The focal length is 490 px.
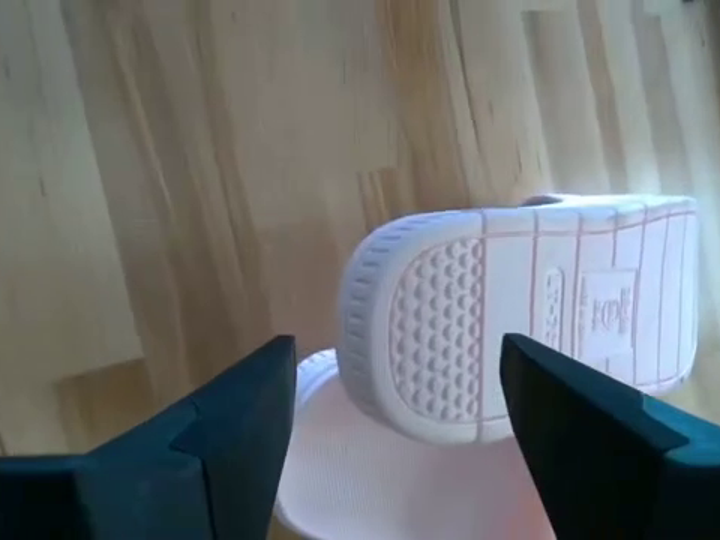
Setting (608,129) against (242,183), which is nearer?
(242,183)

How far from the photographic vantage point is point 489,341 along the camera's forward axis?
6.41 inches

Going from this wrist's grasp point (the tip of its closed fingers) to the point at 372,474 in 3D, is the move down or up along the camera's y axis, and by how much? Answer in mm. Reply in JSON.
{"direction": "down", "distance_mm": 73}

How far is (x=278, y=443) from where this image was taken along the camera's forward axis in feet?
0.28

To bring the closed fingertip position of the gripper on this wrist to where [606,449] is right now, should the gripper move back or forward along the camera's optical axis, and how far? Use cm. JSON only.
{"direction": "back", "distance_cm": 4.1}

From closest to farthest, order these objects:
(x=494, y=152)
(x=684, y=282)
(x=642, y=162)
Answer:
(x=684, y=282) < (x=494, y=152) < (x=642, y=162)

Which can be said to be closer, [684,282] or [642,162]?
[684,282]

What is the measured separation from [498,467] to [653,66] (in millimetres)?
266

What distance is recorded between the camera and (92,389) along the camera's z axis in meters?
0.18

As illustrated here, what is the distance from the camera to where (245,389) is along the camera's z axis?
0.07 m

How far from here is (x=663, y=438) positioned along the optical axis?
2.42 inches

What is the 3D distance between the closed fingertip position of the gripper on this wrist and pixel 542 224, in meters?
0.09

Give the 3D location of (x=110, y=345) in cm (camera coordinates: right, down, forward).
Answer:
(-9.6, 2.9, 18.4)

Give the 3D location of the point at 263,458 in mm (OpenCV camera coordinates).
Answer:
(-16, 31, 79)

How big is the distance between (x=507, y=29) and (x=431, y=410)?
214mm

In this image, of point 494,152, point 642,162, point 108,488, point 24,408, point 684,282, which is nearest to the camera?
point 108,488

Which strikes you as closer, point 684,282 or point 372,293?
point 372,293

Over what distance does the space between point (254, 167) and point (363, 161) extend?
0.05 metres

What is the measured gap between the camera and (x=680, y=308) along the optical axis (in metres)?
0.22

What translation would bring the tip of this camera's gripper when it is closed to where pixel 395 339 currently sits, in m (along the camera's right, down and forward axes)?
(0.000, 0.002, 0.040)

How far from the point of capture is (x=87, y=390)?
7.12 inches

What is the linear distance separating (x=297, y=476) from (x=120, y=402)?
7.5 centimetres

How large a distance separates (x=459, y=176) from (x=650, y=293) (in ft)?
0.34

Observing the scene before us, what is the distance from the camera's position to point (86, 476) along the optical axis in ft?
0.12

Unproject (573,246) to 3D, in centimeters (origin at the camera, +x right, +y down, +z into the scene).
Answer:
(7.9, -0.9, 18.0)

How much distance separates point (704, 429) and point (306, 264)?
0.17m

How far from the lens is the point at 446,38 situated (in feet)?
0.81
